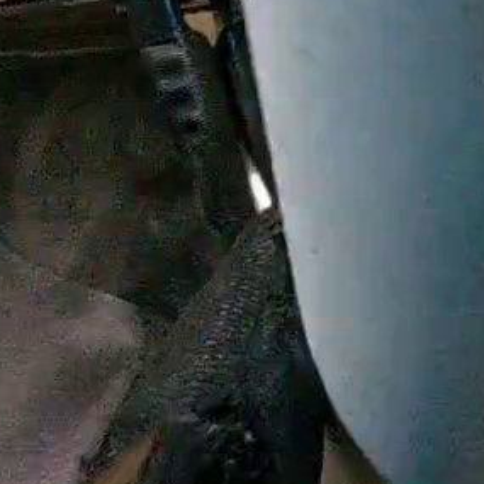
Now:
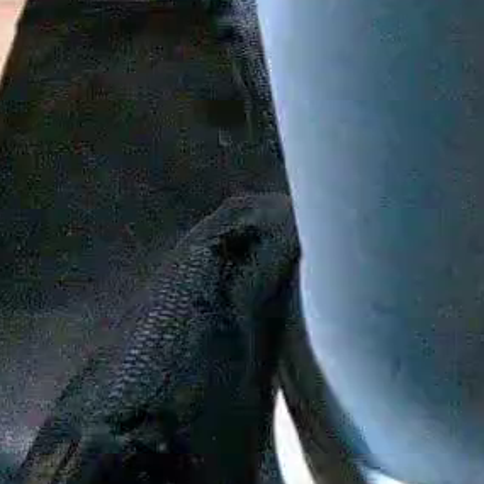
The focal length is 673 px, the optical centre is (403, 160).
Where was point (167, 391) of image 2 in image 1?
on the gripper
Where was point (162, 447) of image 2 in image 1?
on the gripper
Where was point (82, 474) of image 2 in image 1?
on the gripper
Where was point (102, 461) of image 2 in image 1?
on the gripper
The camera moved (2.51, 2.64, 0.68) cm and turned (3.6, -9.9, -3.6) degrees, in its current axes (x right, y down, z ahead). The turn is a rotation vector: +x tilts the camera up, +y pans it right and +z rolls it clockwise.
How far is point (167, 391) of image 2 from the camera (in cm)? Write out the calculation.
Match in image 1: it moves with the camera, so can't triangulate
Depth by eye ≈ 6.1 cm
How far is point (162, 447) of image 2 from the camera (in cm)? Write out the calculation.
Match in image 1: it moves with the camera, so can't triangulate
Depth by eye ≈ 5.8 cm
